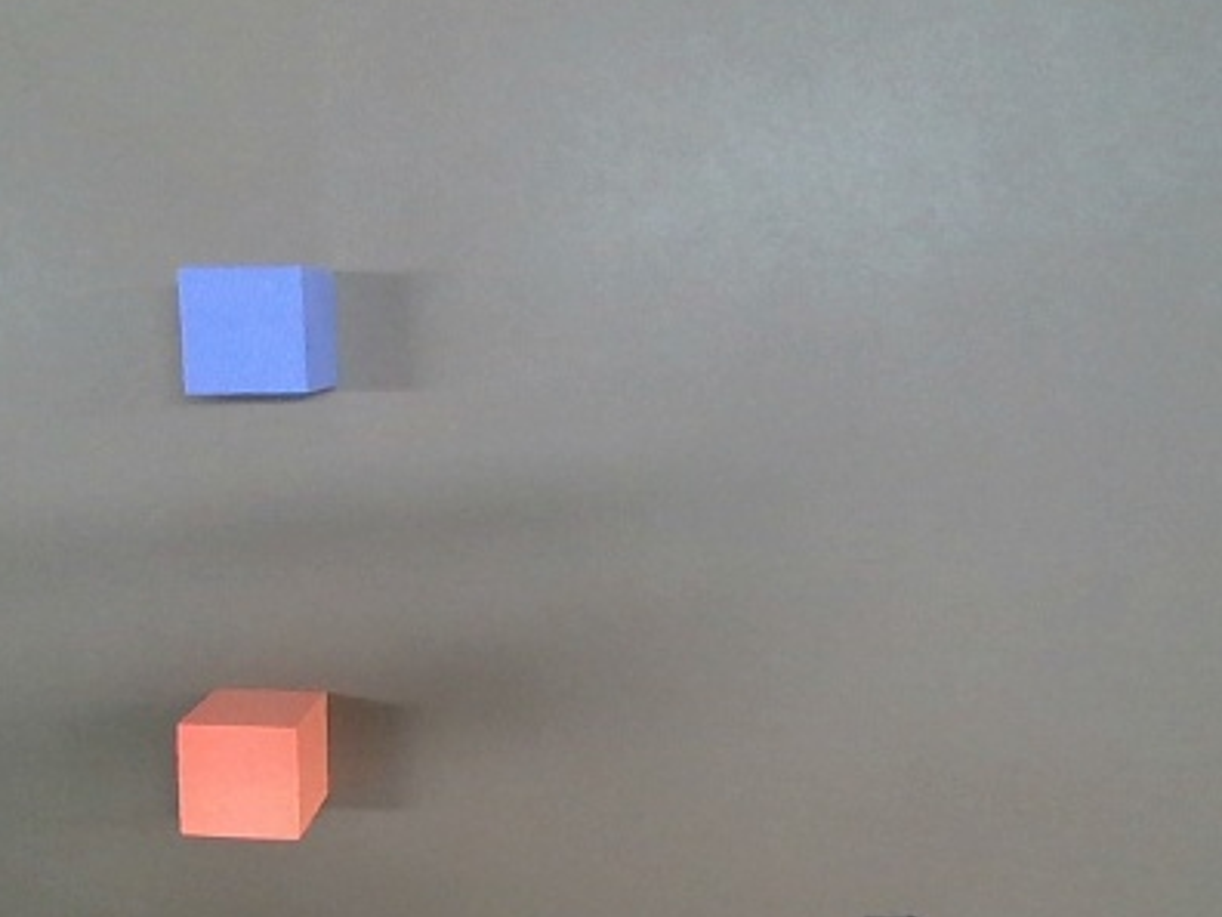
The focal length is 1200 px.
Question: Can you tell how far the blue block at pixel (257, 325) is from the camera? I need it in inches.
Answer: ~22.3in.

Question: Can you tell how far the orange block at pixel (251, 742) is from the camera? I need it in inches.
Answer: ~23.8in.

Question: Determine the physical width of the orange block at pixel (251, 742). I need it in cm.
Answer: ~7.3cm.

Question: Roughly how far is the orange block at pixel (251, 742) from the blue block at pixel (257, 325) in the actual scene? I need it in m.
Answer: ~0.209m.

